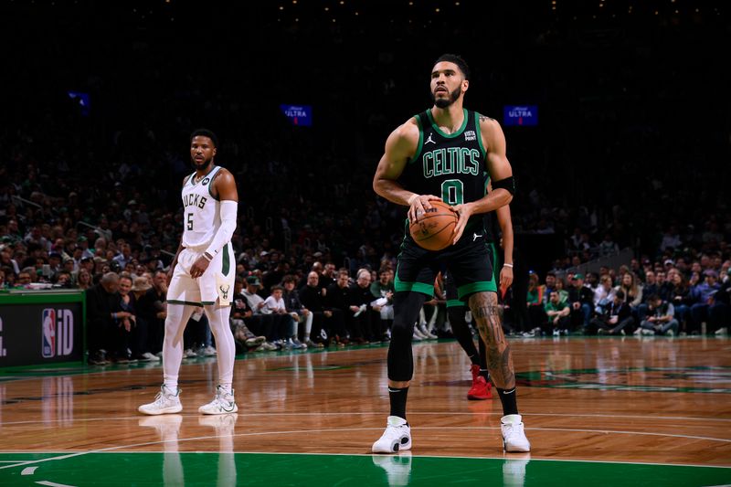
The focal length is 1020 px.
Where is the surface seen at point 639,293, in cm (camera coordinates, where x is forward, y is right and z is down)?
(2139, 572, 105)

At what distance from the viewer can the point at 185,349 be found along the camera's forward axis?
1505cm

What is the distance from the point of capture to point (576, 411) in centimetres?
728

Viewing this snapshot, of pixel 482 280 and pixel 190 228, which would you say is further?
pixel 190 228

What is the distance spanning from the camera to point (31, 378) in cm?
1152

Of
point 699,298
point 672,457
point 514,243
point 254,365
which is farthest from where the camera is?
point 514,243

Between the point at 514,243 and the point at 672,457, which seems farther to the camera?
the point at 514,243

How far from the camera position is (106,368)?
13086 mm

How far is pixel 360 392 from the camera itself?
9.13 meters

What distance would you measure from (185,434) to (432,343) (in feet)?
39.8

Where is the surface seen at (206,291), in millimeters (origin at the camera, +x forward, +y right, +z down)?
(7781, -1212, 368)

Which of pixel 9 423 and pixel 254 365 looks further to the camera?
pixel 254 365

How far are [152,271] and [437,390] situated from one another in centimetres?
881

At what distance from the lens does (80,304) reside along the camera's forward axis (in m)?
13.9

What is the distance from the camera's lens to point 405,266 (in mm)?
5664

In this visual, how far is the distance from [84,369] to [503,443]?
27.9ft

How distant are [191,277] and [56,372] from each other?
552cm

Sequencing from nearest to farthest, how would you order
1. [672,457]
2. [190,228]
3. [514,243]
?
1. [672,457]
2. [190,228]
3. [514,243]

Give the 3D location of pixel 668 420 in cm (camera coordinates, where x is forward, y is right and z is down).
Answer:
(669, 198, 116)

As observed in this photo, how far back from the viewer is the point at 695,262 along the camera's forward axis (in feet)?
74.3

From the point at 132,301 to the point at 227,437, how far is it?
860 centimetres

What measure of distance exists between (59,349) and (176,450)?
8453 mm

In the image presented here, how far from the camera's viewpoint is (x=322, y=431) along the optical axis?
644cm
